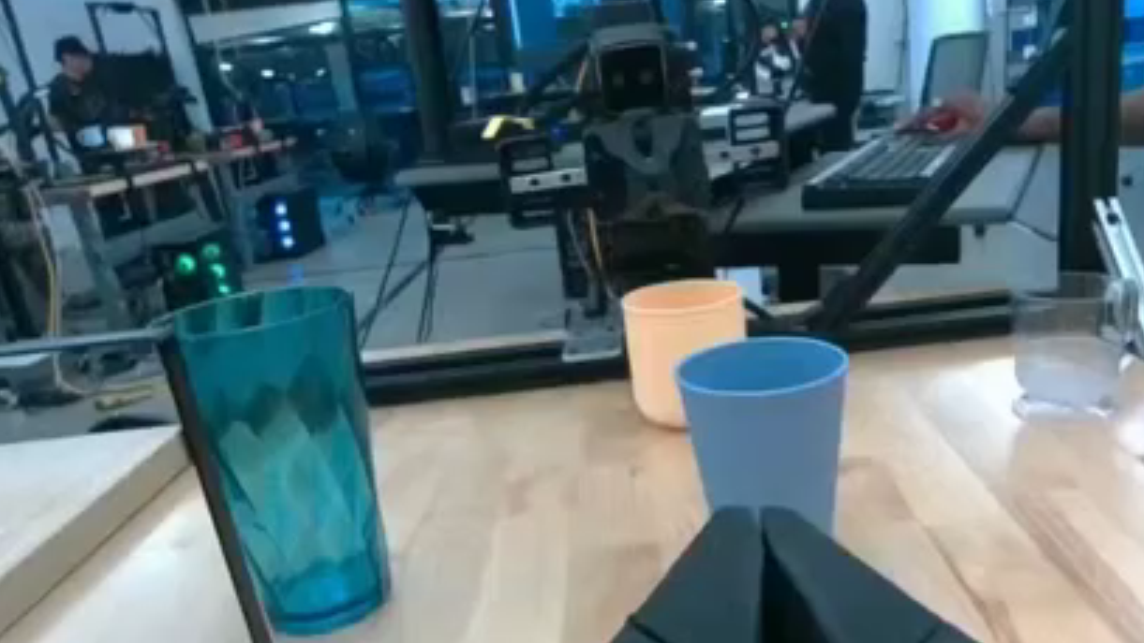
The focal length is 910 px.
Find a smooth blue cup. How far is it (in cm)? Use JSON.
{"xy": [771, 459], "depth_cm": 40.7}
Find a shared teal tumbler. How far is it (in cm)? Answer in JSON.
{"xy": [271, 402], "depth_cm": 39.9}
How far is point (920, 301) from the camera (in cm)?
82.5
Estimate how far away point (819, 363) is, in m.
0.450
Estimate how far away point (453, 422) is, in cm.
70.9
